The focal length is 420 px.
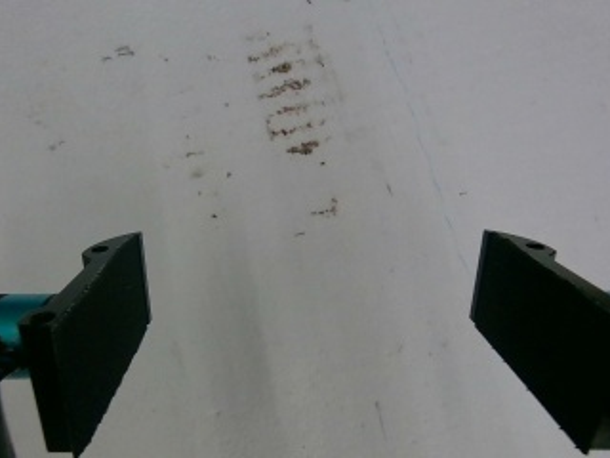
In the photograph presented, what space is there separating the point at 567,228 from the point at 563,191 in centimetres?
2.0

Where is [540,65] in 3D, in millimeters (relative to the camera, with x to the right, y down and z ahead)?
(133, -93, 248)

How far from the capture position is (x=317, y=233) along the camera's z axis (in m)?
0.203

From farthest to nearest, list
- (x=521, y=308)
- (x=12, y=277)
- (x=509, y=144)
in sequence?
(x=509, y=144), (x=12, y=277), (x=521, y=308)

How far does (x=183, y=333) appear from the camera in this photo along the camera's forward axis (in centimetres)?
18.3

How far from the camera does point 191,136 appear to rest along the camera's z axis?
0.659 feet

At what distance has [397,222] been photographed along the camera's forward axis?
0.212 m

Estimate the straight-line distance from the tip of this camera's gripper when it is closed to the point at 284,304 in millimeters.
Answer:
86

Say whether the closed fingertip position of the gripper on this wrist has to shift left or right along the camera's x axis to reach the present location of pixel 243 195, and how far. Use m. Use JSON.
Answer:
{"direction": "left", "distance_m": 0.028}

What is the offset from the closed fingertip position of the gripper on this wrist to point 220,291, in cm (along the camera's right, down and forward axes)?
(-3.8, 2.2, 7.6)

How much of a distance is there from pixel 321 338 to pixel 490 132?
14.4cm

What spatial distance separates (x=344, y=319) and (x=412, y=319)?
3.4cm

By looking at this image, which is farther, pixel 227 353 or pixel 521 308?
pixel 227 353

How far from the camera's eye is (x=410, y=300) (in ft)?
0.675

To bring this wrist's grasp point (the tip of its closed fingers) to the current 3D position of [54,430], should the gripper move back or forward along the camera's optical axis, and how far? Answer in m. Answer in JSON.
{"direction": "back", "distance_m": 0.049}

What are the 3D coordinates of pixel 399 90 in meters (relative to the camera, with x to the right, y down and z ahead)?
(0.050, -0.074, 0.227)

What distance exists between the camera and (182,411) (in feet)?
0.577

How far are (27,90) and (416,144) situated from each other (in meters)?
0.198

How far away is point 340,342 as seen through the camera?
195 millimetres

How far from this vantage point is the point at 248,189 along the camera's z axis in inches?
7.91

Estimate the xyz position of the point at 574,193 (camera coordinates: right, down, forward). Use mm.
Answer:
(144, -19, 235)

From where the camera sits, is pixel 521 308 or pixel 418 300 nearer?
pixel 521 308

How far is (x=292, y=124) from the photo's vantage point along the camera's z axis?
0.695ft

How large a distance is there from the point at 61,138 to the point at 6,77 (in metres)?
0.043

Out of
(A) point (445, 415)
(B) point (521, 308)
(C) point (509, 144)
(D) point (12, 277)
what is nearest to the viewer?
(B) point (521, 308)

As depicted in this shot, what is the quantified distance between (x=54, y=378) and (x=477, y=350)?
19.3cm
